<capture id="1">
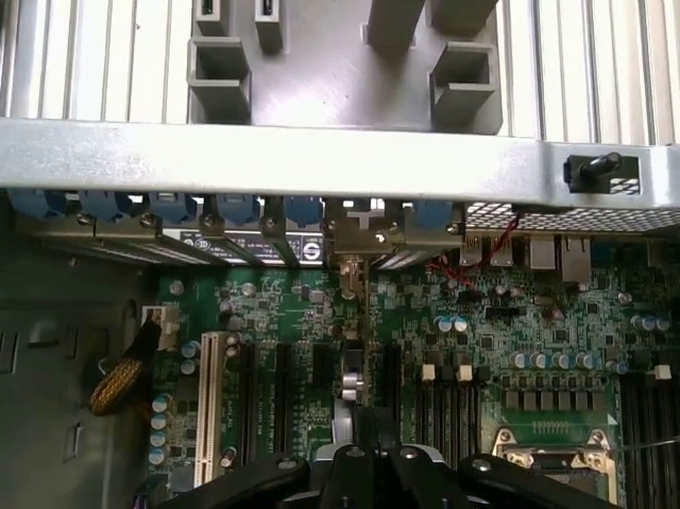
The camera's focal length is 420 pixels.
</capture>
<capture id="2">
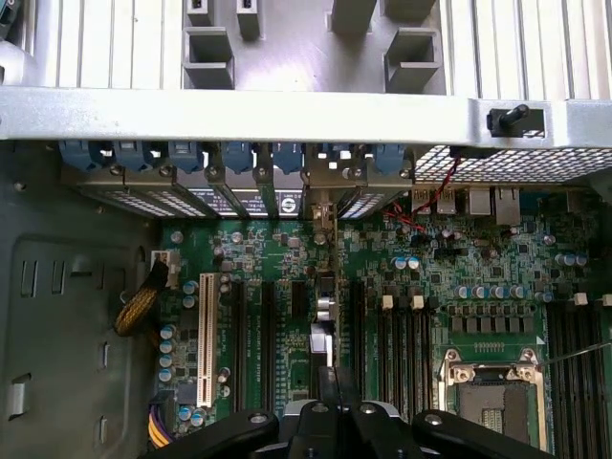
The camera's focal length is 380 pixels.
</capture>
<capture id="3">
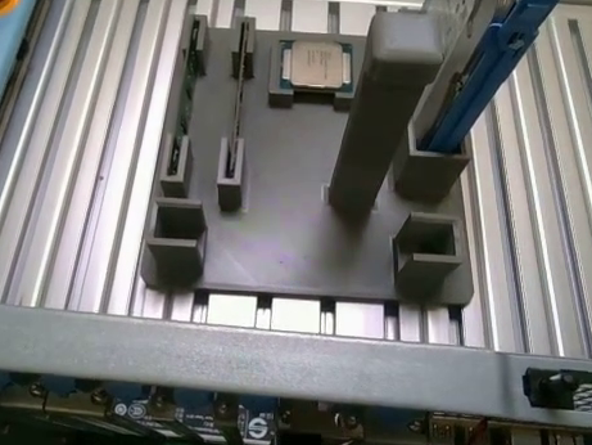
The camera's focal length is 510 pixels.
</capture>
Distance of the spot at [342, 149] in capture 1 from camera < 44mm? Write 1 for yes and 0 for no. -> 0
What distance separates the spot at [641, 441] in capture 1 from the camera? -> 245mm
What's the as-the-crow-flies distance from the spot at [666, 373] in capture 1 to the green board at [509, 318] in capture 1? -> 89mm
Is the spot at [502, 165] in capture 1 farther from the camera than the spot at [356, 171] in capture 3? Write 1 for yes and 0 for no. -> 0
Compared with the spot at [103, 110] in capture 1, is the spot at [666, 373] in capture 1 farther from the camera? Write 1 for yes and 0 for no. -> 0
